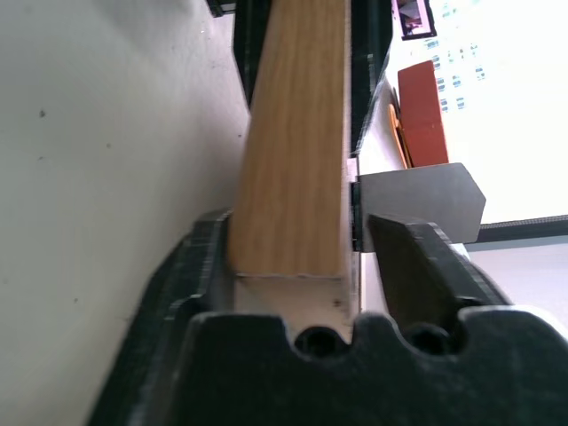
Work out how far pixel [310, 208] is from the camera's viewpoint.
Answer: Maybe 8.0 cm.
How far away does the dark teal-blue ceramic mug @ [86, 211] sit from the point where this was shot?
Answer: I don't see the dark teal-blue ceramic mug anywhere in the frame.
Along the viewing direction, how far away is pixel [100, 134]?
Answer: I'd estimate 10.0 cm.
